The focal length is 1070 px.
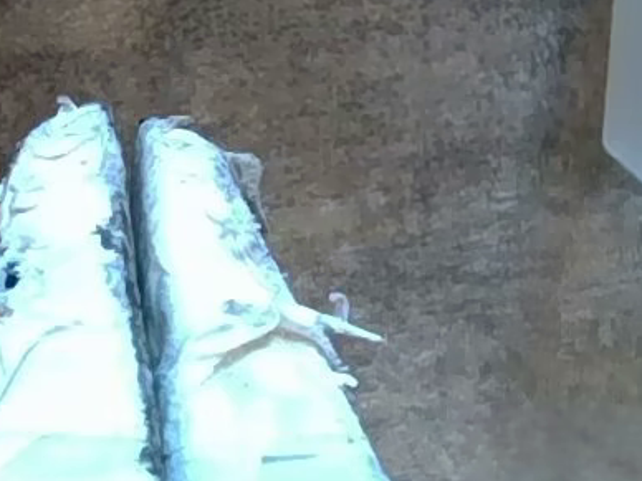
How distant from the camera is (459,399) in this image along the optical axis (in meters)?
0.644

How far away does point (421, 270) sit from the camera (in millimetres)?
616

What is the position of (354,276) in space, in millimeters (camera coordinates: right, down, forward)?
(15, 20, 609)

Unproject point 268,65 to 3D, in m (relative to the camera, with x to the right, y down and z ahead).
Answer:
(-0.028, -0.091, 0.566)

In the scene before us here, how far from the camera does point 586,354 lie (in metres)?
0.654

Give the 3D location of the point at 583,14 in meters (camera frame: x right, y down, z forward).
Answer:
(0.128, -0.116, 0.596)

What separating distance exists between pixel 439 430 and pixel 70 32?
1.007 ft

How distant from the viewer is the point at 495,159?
608 millimetres

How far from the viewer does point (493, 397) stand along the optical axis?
25.52 inches

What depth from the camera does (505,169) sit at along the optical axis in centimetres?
61.1

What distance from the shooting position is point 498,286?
63.0 cm

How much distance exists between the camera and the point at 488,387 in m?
0.646

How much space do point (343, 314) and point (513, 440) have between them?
0.417ft

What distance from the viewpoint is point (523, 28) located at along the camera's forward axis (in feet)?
1.940
